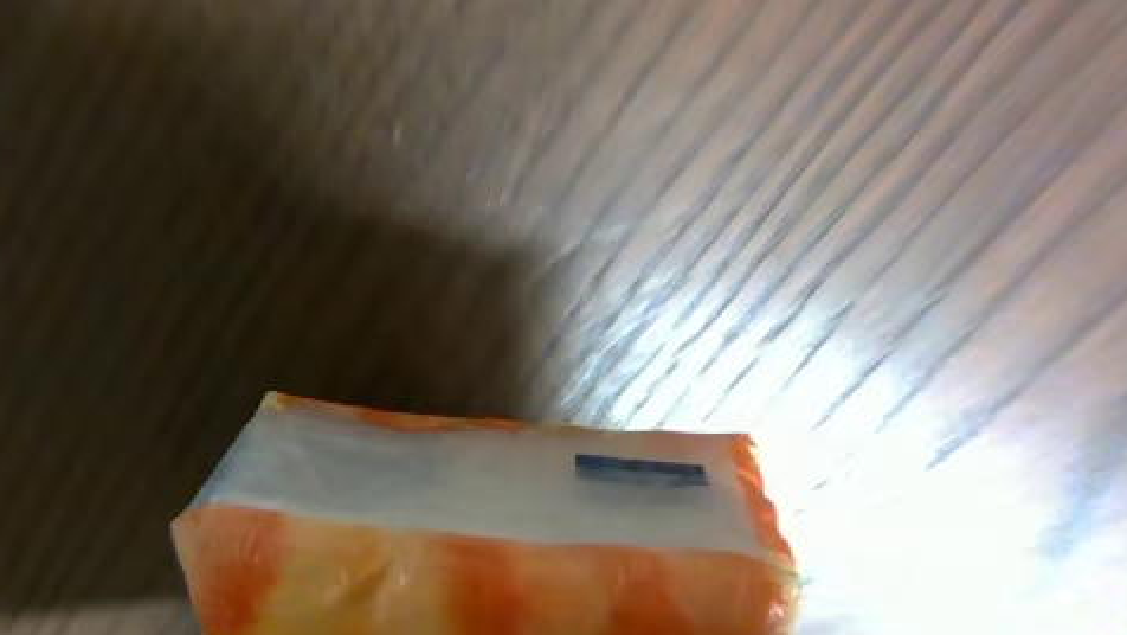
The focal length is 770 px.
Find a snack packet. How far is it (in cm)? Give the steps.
Pixel: (496, 593)
Opposite edges: (195, 609), (792, 624)
Apparent span = sqrt((792 - 195)^2 + (624 - 609)^2) = 597 px
Real span ≈ 5.0 cm
Depth = focal length * real span / apparent span = 770 * 5.0 / 597 = 6.4 cm
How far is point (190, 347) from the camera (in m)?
0.09
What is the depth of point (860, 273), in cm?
10.4
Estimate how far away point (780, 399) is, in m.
0.11
